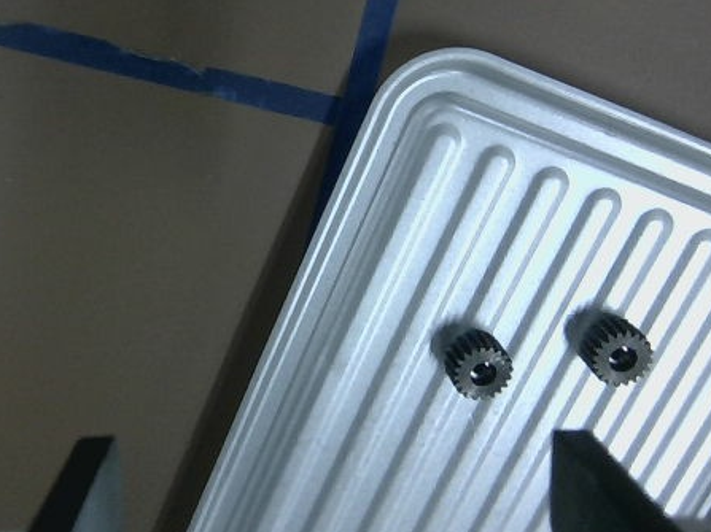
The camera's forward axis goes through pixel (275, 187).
- How is the small toothed gear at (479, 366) positioned relative to the gripper's fingertips? Answer with x, y, z in inches, where the camera axes are x right, y down, z forward.
= [2.3, 0.2, 3.8]
